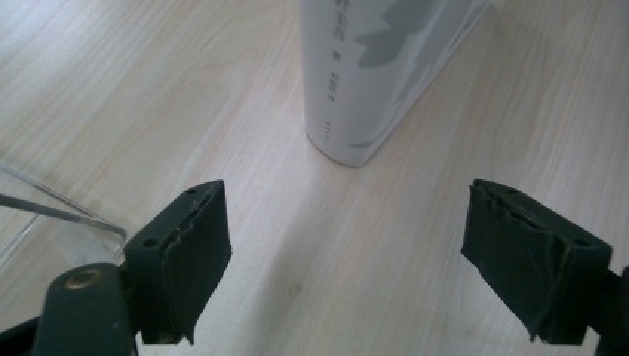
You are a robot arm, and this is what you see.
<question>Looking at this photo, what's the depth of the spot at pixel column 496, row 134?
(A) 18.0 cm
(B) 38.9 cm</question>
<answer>A</answer>
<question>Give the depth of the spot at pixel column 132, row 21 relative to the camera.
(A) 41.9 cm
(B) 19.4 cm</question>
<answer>B</answer>
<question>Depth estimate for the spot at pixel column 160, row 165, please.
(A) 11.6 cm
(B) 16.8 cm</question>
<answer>B</answer>
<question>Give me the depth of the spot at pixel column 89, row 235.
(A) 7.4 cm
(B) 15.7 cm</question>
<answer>B</answer>
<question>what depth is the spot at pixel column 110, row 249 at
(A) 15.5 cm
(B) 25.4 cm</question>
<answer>A</answer>
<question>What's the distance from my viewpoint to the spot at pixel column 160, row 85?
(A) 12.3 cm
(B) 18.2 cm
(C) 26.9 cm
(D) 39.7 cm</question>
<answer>B</answer>
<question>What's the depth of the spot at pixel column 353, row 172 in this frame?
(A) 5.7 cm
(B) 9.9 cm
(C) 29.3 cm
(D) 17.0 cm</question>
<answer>D</answer>
